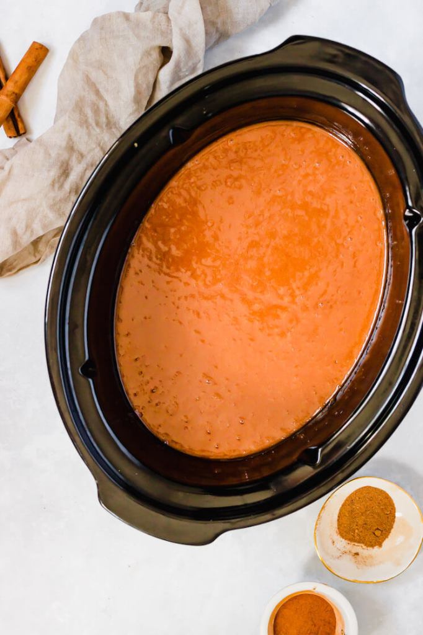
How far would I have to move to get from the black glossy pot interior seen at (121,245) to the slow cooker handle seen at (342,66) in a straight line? approx. 20.1 centimeters
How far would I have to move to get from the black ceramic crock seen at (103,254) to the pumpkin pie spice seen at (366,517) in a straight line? approx. 29.8 centimeters
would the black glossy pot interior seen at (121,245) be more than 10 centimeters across yes
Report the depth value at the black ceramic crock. approx. 59.3 centimeters
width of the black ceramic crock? approx. 26.8 centimeters
